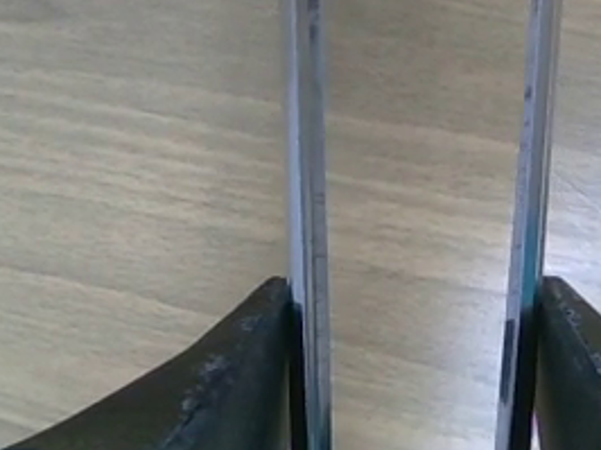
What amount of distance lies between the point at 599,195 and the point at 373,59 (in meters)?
0.067

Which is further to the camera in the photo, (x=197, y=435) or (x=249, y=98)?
(x=249, y=98)

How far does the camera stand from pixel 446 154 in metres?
0.226

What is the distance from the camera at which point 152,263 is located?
0.858 ft

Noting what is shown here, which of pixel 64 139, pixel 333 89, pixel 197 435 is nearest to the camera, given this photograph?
pixel 197 435

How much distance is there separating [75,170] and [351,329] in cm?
8.9

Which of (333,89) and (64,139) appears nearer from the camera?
(333,89)

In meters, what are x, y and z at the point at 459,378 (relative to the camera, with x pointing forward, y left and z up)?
(0.250, -0.046, -0.044)

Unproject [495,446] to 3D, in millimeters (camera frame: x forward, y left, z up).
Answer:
(246, -55, -62)

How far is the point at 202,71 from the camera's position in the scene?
0.235 metres

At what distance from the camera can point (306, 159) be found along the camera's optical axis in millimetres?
237

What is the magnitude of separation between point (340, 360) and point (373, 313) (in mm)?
19

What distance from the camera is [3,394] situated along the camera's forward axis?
0.967ft

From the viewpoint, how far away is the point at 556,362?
11.7 centimetres

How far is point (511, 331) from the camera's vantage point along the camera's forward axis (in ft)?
0.774

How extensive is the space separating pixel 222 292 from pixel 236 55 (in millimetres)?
69

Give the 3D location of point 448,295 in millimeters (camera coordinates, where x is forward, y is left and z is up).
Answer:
(241, -41, -19)

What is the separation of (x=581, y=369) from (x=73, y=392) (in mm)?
215

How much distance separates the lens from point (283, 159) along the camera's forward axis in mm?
238

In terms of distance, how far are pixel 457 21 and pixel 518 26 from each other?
15mm

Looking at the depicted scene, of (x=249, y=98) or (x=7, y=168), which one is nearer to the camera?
(x=249, y=98)

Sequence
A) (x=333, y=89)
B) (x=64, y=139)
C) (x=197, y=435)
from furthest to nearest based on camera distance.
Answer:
(x=64, y=139)
(x=333, y=89)
(x=197, y=435)

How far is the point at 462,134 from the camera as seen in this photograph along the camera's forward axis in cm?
22.3
